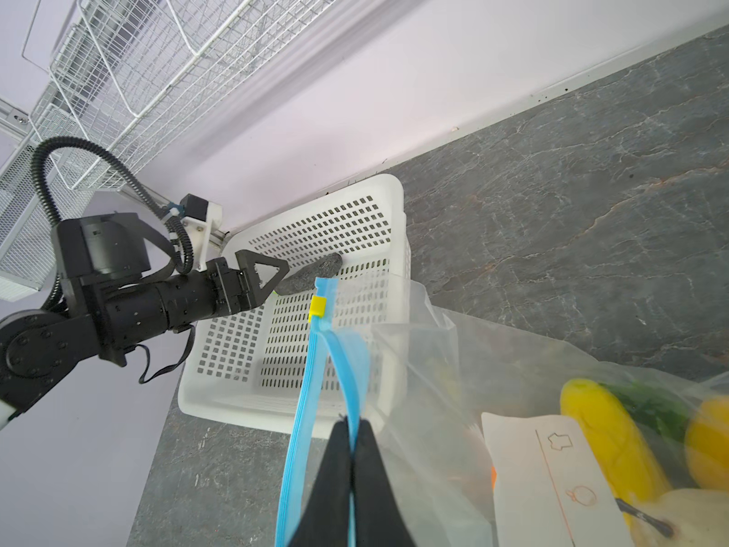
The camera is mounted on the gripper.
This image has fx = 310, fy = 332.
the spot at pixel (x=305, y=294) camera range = 510 mm.
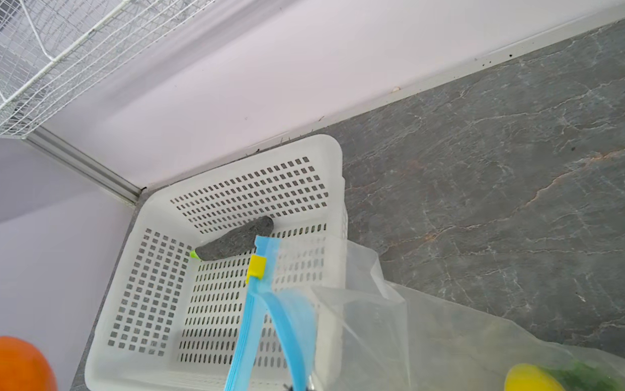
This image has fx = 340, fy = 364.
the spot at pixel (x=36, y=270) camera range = 623 mm.
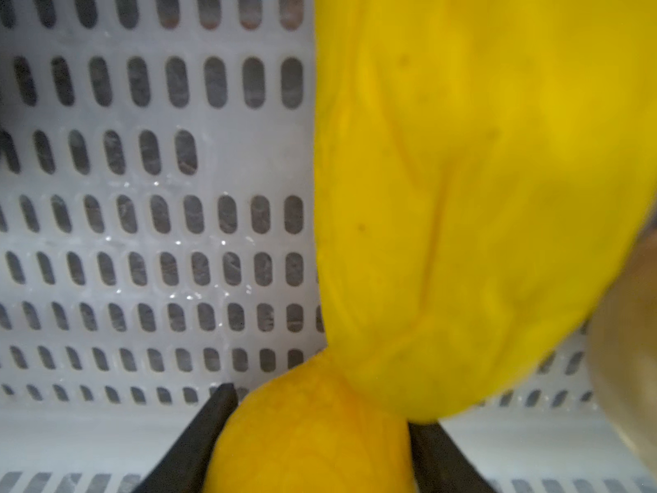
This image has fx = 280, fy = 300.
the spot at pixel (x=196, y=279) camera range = 85 mm.
